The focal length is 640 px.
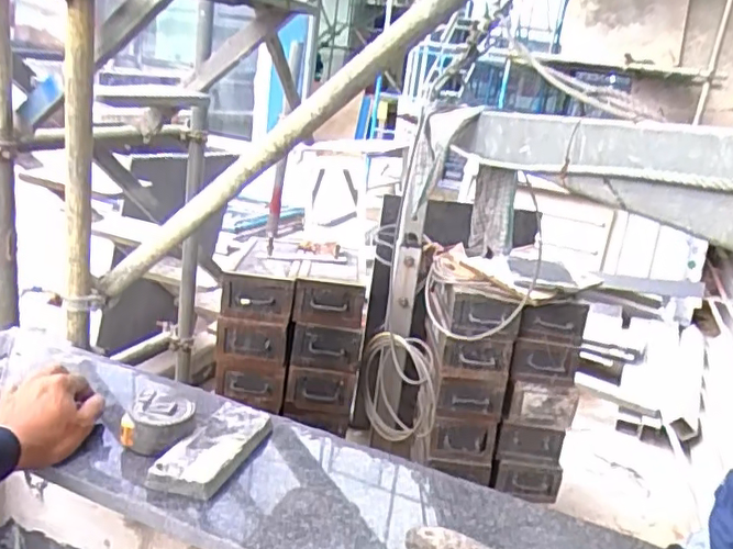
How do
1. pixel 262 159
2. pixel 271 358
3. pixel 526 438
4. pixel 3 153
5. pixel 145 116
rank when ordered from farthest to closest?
pixel 526 438 → pixel 271 358 → pixel 145 116 → pixel 3 153 → pixel 262 159

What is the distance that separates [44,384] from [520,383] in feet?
5.67

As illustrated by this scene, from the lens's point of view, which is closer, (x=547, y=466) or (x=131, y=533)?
(x=131, y=533)

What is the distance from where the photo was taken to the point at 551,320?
206.1cm

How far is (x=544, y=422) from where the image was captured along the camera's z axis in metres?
2.14

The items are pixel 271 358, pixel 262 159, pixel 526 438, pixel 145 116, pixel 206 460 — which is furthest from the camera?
pixel 526 438

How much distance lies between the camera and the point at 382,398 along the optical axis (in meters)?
2.07

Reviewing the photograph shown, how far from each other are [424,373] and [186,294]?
0.92 m

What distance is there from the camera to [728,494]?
43.05 inches

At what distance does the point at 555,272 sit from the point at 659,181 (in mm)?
1623

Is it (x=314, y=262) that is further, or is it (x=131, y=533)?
(x=314, y=262)

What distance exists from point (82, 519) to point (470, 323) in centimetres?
152.2

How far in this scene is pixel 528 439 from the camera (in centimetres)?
217.1

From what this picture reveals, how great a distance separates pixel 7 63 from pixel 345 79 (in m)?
0.76

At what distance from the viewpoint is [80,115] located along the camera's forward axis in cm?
128.5

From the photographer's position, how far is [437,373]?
212.5 cm

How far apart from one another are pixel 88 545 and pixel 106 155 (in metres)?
1.48

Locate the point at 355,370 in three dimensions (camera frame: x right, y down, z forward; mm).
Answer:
(-34, 302, 2021)

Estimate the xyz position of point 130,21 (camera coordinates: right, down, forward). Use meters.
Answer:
(-0.470, -0.504, 1.279)

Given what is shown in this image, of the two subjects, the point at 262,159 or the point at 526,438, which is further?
the point at 526,438

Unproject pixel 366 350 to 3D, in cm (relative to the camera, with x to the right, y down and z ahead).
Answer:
(0.0, 24.6, 207.4)

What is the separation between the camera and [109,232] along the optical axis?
2.64m

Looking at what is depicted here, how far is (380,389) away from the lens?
6.827 ft
